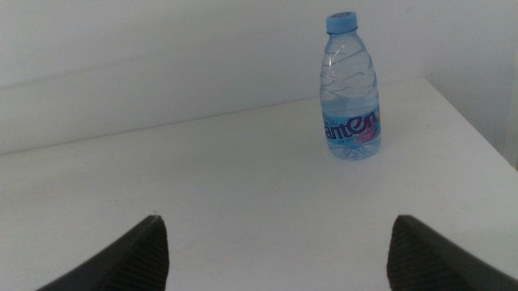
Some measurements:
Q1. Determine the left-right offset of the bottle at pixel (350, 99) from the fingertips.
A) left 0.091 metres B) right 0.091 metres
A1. B

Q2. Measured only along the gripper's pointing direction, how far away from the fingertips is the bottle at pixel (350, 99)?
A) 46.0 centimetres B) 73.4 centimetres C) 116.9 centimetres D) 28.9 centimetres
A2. D

